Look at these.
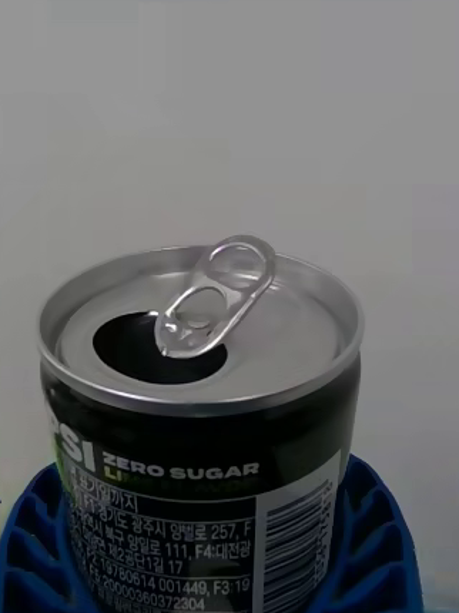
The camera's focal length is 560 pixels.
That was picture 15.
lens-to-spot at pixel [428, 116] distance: 0.23 m
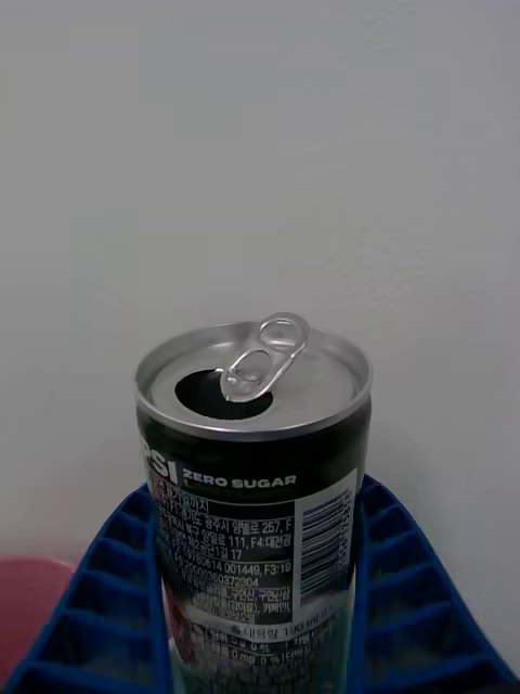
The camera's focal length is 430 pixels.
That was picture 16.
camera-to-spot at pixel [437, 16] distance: 0.18 m
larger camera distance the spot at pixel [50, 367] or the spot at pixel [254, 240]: The spot at pixel [50, 367]
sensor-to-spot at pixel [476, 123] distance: 0.19 m
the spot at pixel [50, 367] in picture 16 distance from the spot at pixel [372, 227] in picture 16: 0.21 m
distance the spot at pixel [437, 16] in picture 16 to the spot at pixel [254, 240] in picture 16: 0.13 m
